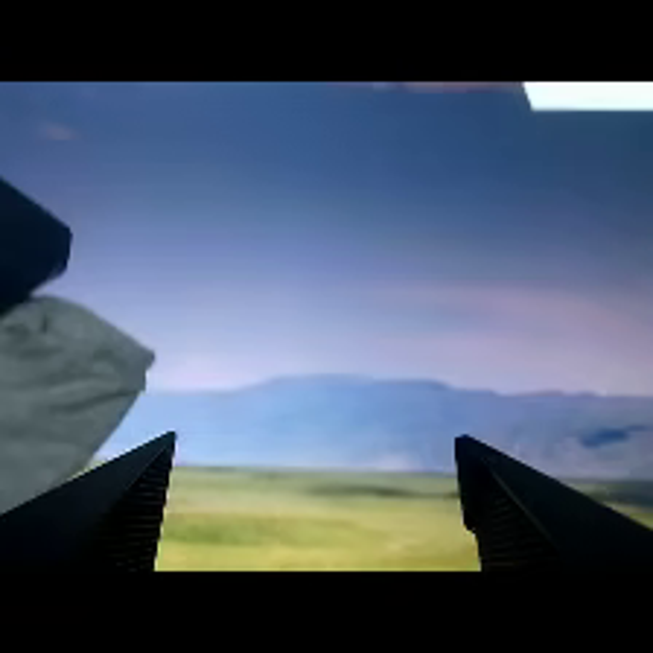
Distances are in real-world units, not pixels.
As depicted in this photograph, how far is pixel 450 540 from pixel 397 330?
5.78 inches

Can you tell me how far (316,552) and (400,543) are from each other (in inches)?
2.02

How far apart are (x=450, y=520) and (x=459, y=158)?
23.7cm

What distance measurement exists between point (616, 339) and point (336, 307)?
0.636 feet

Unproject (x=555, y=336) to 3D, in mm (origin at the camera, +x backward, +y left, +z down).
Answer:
(-482, -173, -1)

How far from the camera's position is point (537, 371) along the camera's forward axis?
1.578 ft

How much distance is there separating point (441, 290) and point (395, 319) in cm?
3.8

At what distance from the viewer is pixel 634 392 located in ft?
1.574

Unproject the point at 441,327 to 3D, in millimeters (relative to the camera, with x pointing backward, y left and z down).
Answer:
(-492, -96, -7)

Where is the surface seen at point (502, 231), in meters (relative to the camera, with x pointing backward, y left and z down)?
(-0.479, -0.136, -0.073)

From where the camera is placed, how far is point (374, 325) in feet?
1.617

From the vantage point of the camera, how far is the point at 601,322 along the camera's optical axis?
48.2 cm

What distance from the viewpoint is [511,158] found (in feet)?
1.542

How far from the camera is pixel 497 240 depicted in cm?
48.0

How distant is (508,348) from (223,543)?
23.3cm

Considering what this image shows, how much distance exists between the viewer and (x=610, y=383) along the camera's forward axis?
0.480m

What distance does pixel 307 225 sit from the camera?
49.7 cm

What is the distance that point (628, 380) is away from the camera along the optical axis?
18.92 inches
